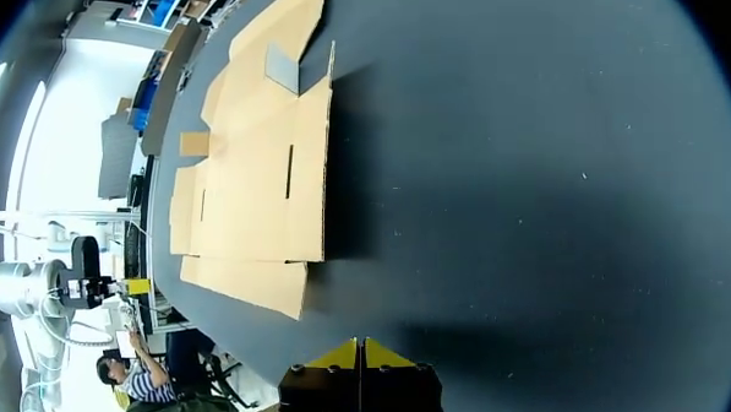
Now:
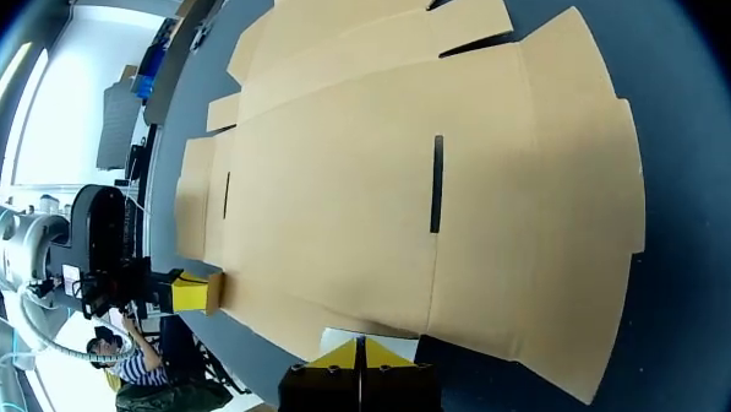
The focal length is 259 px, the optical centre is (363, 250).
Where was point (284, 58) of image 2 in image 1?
[232, 108]
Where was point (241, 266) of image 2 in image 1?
[210, 250]
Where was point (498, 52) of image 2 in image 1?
[322, 86]
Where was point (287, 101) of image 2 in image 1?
[232, 139]
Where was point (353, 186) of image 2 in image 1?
[257, 186]
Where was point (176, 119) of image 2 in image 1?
[169, 150]
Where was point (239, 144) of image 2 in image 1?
[211, 173]
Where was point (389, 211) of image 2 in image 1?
[270, 196]
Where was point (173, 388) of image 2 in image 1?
[180, 403]
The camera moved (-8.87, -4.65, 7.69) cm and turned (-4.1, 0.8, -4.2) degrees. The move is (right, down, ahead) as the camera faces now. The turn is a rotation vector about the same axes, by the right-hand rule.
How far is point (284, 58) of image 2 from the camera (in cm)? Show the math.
Match in image 1: (232, 108)
Lens distortion: too large to triangulate
Depth ≈ 17.0 cm
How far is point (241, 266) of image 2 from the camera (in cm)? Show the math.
Match in image 1: (210, 250)
Lens distortion: too large to triangulate
Depth ≈ 19.5 cm
